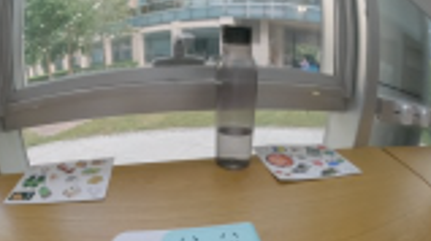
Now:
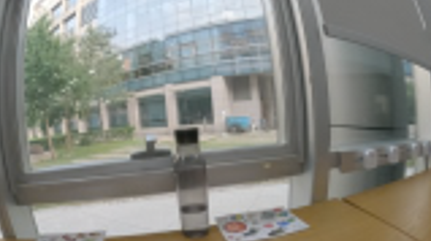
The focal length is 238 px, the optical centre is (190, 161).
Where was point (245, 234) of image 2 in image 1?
[294, 170]
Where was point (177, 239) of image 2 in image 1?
[210, 170]
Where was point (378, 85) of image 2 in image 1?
[407, 47]
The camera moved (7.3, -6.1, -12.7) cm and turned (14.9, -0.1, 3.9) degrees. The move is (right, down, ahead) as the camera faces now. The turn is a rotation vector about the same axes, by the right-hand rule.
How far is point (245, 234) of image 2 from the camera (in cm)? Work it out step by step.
Same point in image 1: (294, 170)
Lens distortion: too large to triangulate
Depth: about 52.7 cm
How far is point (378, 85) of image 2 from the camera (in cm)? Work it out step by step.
Same point in image 1: (407, 47)
Lens distortion: too large to triangulate
Depth: about 101.7 cm
